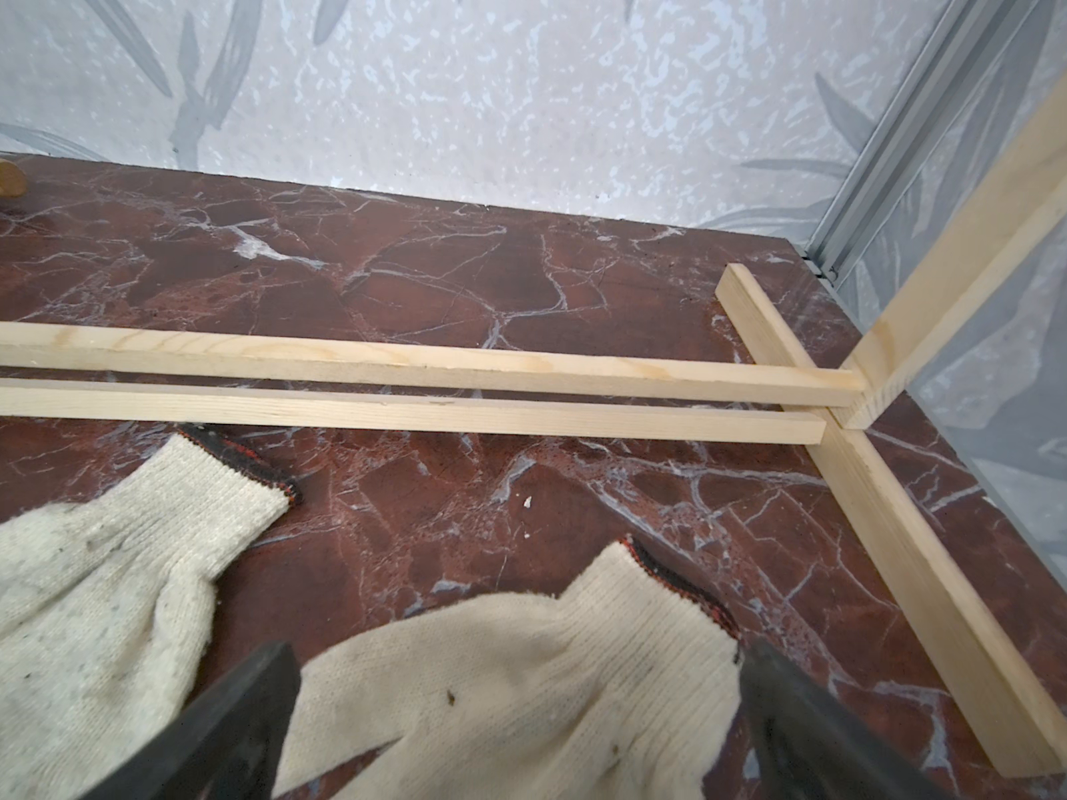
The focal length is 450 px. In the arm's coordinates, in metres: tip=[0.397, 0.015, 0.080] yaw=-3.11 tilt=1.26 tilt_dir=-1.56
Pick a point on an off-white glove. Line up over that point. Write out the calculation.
Off-white glove: at (524, 695)
Spot straight below the gripper: (495, 734)
Error right in the picture ≈ 0.009 m
Error up in the picture ≈ 0.010 m
Picture right, in the arm's axes = (cos(yaw), sin(yaw)) = (cos(-3.11), sin(-3.11)) = (-1.000, -0.032)
Picture up, in the arm's axes = (-sin(yaw), cos(yaw)) = (0.032, -1.000)
Move = error right × picture right + error up × picture up = 0.009 × (-1.000, -0.032) + 0.010 × (0.032, -1.000) = (-0.009, -0.010) m
New position = tip + move = (0.397, 0.015) + (-0.009, -0.010) = (0.388, 0.005) m
Distance to move = √((-0.009)² + (-0.010)²) = 0.013 m
Lined up before moving (within 0.02 m)? 0.013 < 0.02, so yes
